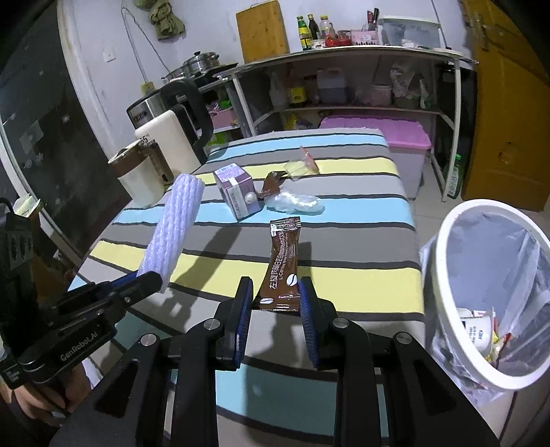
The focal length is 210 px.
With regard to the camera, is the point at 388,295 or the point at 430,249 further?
the point at 430,249

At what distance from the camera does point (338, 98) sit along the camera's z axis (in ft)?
3.123

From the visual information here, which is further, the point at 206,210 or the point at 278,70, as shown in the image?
the point at 278,70

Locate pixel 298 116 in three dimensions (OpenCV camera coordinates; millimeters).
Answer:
(159, -728, 1191)

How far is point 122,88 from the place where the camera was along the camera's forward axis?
856 millimetres

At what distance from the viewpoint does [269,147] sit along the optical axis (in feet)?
1.365

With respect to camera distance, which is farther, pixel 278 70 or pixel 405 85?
pixel 278 70

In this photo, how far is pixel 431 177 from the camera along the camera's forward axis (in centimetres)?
95.1

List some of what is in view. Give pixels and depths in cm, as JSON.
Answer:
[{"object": "brown sachet", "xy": [283, 265], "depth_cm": 13.4}, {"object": "bin", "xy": [443, 275], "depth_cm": 14.1}, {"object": "crumpled wrapper", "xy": [297, 203], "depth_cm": 24.5}]

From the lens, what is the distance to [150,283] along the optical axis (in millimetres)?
148

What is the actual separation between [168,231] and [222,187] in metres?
0.103

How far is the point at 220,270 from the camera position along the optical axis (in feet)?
0.745

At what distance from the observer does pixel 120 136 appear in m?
0.989

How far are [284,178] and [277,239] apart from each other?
0.617 ft

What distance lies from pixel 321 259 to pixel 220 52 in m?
1.579

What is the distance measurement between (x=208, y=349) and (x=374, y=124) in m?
1.092

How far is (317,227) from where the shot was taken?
23.3 centimetres

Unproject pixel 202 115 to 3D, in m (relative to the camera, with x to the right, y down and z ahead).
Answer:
(-0.148, -0.241, 0.374)
